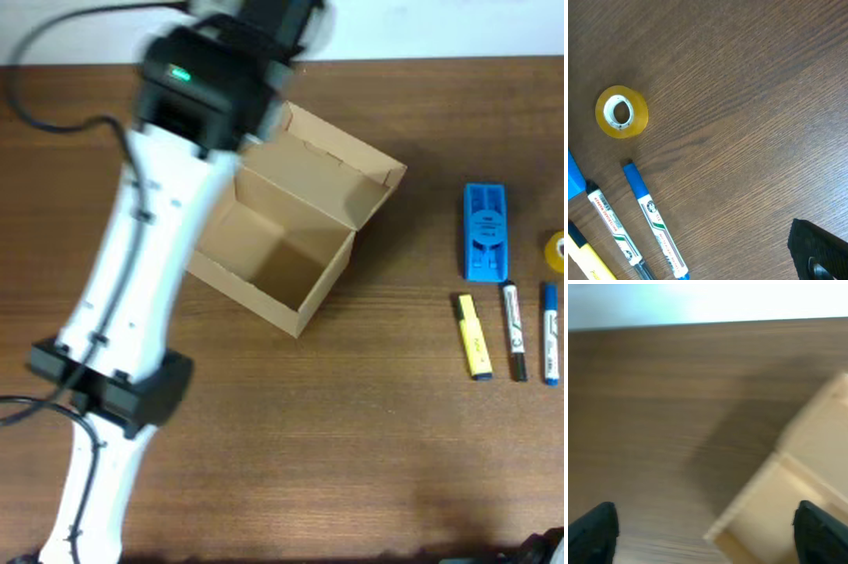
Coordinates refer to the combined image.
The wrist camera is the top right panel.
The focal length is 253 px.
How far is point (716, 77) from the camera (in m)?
0.259
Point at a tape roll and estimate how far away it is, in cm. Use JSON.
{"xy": [621, 112], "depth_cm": 28.5}
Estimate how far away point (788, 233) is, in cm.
24.8
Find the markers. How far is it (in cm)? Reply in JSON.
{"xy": [654, 222], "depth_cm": 26.8}
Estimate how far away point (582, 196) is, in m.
0.306
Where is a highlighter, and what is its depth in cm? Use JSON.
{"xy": [584, 253], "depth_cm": 29.4}
